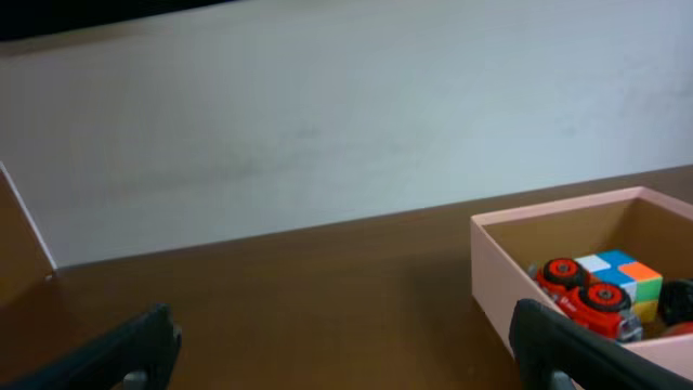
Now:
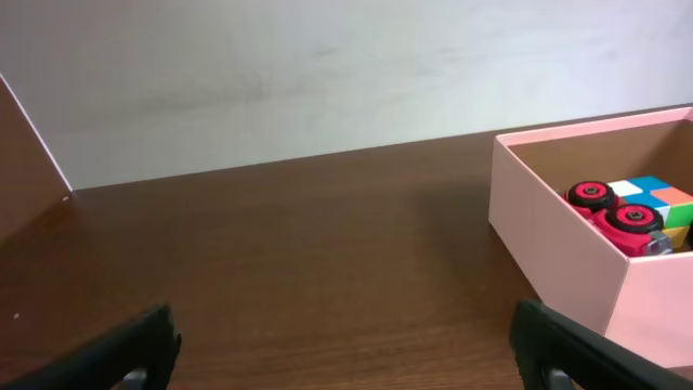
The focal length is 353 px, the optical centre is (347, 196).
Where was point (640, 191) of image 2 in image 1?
[608, 266]
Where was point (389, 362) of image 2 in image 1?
out of view
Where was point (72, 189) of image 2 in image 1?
[56, 266]
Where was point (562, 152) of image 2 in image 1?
[534, 229]
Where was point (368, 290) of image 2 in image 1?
[356, 375]
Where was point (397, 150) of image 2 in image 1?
[382, 221]
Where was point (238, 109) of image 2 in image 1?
[228, 186]
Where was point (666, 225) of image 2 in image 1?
[635, 302]
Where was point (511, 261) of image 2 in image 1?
[496, 339]
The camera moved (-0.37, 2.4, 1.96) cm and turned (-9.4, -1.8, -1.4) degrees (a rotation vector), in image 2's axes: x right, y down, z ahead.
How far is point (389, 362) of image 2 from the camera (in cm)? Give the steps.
Match in image 1: out of view, so can't triangulate
Depth by eye ≈ 27.1 cm
